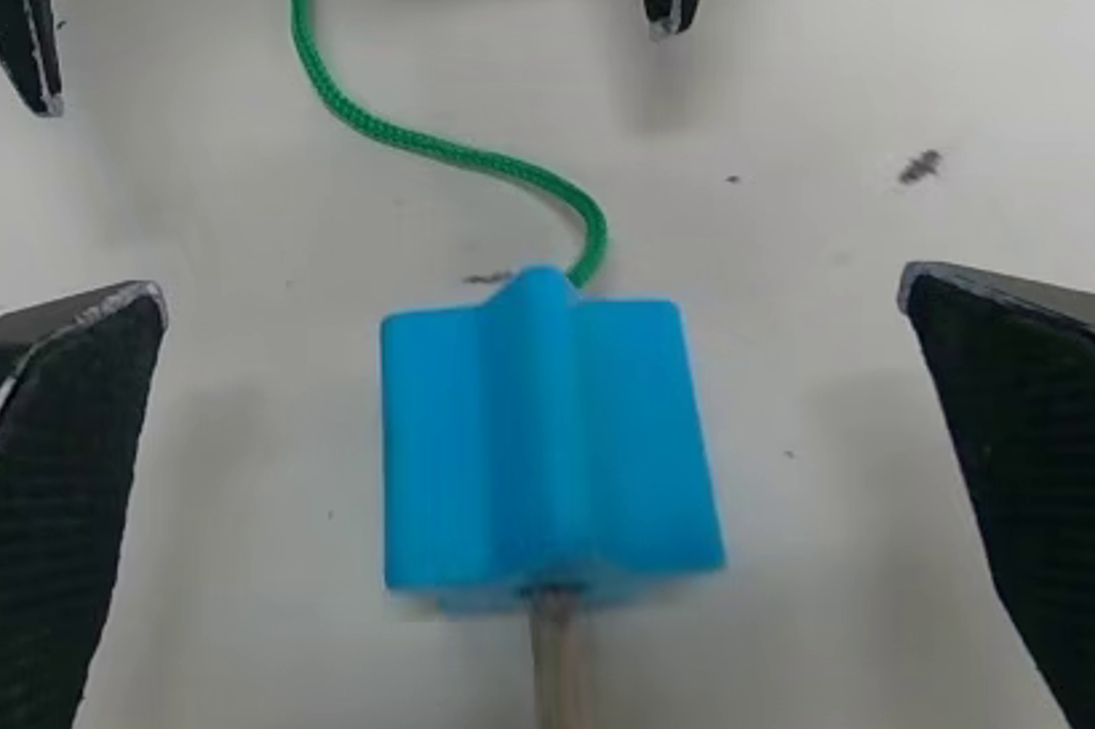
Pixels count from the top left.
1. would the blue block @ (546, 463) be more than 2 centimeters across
Yes
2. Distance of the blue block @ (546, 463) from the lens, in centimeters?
I'd estimate 9.8 centimeters.
